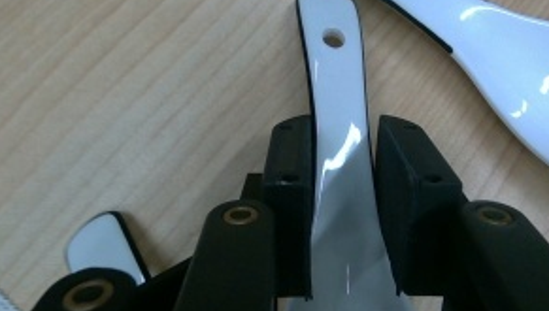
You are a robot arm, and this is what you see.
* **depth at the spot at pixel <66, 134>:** 12.2 cm.
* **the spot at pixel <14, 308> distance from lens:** 11.6 cm.
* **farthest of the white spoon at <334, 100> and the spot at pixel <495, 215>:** The white spoon at <334, 100>.
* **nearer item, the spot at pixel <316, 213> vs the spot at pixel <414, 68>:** The spot at pixel <316, 213>.
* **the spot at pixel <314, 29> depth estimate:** 9.7 cm.
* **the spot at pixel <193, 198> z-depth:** 11.6 cm.
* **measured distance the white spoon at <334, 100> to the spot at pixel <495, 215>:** 4.1 cm.
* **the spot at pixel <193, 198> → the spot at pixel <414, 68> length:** 7.3 cm.
